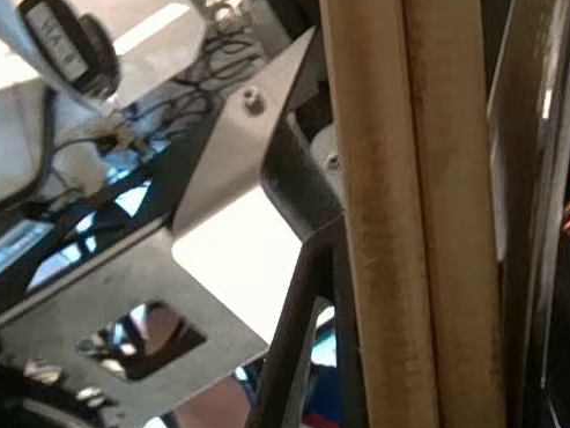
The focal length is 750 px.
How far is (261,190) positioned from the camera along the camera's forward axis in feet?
1.16

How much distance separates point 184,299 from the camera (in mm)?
396

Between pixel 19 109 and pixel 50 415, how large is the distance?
848 mm

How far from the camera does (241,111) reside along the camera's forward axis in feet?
1.23

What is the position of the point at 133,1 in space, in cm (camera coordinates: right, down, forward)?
(-13.2, -18.6, 69.0)

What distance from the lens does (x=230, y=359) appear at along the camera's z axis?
0.45 meters

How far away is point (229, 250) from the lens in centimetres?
37.2

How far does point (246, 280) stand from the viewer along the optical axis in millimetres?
390

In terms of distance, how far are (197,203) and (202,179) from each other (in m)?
0.01

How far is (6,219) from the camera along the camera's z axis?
4.438 feet

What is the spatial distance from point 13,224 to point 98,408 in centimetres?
98.4

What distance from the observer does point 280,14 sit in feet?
1.41

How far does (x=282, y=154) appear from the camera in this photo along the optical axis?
358 millimetres

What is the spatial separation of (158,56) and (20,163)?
597 mm

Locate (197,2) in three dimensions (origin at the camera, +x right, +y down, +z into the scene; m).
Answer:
(-0.082, -0.199, 0.738)

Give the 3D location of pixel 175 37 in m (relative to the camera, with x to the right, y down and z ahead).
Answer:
(-0.106, -0.171, 0.762)
